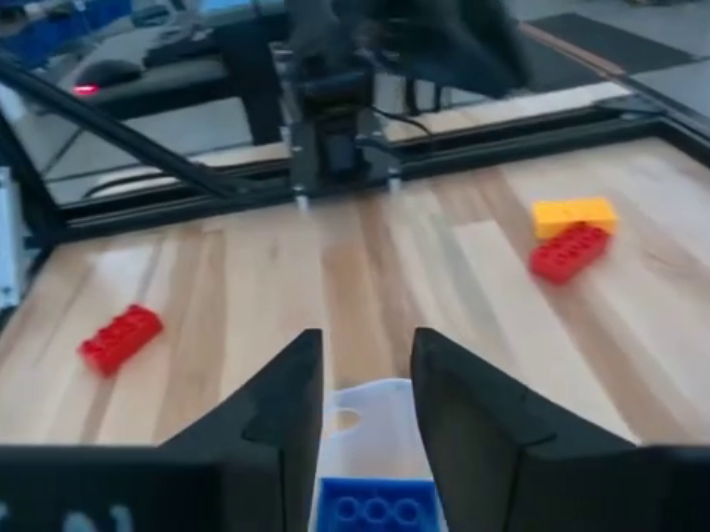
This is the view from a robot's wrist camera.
Q1. Compared to the yellow block at pixel (558, 215), which way vertically is the red block at pixel (120, 339) in the image, down or up?
A1. Down

Q2. To drag the blue block at pixel (377, 504) across to the red block at pixel (120, 339), does it go up or down in the image?
A2. Up

Q3. If the yellow block at pixel (558, 215) were pushed to the blue block at pixel (377, 504), would it move closer to the viewer or farther from the viewer?
A3. Closer

Q4. To bring the blue block at pixel (377, 504) to the red block at pixel (120, 339), is the motion to the right or to the left in the image?
A4. Left

Q5. From the camera's view, compared with the yellow block at pixel (558, 215), is the red block at pixel (120, 339) right or left?
A5. Left

Q6. Does the red block at pixel (120, 339) stay within the width that fits between gripper fingers opened to 6.6 cm?
A6. Yes

